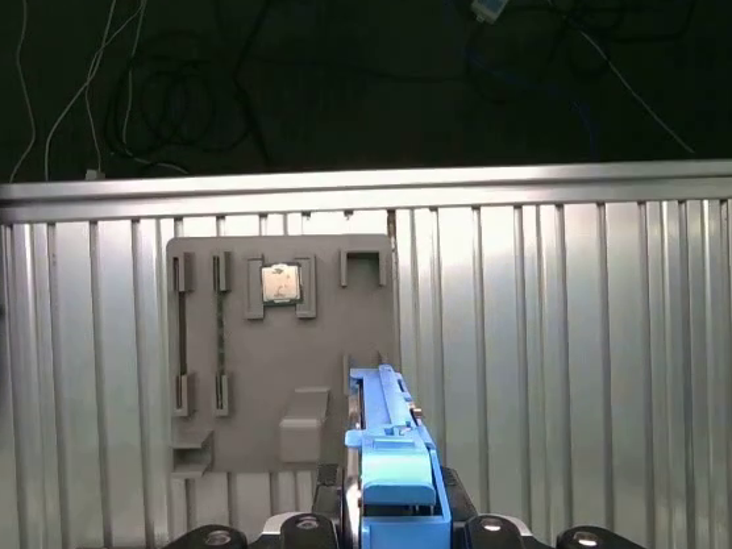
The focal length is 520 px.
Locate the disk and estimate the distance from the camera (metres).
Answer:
(398,503), 0.117 metres

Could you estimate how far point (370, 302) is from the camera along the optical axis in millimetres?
480

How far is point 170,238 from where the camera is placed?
1.554 feet

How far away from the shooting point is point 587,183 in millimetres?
495

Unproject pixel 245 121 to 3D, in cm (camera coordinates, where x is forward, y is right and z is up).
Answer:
(130.7, -30.2, 38.2)

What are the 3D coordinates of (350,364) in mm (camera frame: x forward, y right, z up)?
(471, -14, -81)

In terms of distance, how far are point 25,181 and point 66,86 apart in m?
0.262

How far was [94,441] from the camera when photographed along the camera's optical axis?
0.476m

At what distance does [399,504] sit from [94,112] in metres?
1.453

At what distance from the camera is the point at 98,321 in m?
0.477

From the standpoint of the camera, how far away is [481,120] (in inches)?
52.30

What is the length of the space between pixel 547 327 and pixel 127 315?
0.393m

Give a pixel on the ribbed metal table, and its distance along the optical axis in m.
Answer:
(595,360), 0.492 m

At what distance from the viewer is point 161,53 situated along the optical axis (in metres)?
1.308

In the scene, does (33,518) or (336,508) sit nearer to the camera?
(336,508)

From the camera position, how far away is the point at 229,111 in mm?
1306

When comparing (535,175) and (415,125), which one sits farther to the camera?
(415,125)

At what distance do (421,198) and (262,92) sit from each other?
0.956 metres

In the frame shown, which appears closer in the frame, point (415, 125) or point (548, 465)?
point (548, 465)
